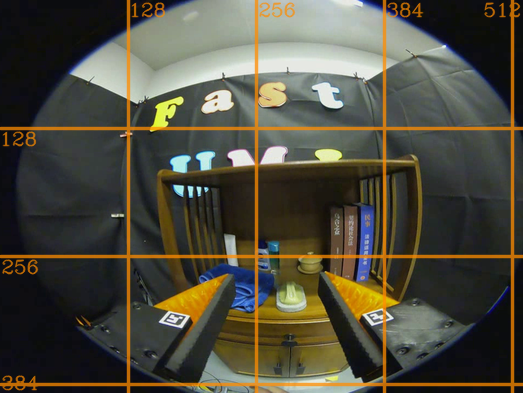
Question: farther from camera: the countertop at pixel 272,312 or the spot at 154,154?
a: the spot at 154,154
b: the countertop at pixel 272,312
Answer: a

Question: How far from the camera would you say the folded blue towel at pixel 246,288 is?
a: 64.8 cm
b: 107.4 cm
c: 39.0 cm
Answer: c

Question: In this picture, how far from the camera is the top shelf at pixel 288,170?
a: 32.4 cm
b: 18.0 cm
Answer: a

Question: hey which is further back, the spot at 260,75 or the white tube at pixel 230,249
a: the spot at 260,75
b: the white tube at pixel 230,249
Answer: a

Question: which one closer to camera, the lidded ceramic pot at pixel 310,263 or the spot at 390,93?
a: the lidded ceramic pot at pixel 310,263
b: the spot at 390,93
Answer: a

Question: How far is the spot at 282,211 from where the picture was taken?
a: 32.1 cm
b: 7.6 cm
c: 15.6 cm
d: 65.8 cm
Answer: d

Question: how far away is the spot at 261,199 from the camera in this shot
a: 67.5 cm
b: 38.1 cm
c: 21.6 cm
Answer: a

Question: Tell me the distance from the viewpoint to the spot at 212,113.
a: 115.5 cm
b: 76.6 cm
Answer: a

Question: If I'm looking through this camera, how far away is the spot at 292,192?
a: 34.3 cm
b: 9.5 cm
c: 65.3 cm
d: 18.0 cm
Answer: c

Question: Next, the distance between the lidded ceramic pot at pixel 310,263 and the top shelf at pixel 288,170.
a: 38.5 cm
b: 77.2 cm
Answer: a

